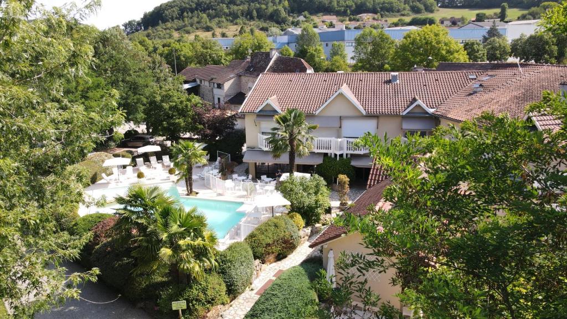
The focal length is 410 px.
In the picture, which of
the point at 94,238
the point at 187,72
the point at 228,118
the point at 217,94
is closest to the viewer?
the point at 94,238

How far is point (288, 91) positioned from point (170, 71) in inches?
1446

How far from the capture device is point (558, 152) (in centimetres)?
593

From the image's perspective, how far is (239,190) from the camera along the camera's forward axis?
92.7 feet

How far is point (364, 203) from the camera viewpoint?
642 inches

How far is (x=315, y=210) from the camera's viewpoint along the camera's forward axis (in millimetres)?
23094

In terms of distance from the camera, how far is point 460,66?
43188 millimetres

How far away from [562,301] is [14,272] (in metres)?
11.3

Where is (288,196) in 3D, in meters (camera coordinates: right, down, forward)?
(0.27, 2.10, 23.30)

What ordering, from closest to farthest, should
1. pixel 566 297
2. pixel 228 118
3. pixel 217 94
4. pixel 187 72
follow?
1. pixel 566 297
2. pixel 228 118
3. pixel 217 94
4. pixel 187 72

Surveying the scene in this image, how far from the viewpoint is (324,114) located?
3073 centimetres

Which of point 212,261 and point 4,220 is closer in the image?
point 4,220

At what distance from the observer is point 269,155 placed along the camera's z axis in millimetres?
31234

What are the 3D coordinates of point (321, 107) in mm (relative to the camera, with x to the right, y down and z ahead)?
(2856, -3843, 30250)

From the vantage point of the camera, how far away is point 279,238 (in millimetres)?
19406

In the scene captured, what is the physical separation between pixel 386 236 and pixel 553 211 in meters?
2.31

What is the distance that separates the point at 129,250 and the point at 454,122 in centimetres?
1969

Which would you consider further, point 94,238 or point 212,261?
point 94,238

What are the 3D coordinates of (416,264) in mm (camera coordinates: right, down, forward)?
(2180, 1725, 6699)

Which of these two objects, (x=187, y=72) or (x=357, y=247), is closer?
(x=357, y=247)

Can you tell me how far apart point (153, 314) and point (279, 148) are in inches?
485

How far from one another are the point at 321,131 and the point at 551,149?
2536cm

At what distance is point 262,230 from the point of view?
63.4ft
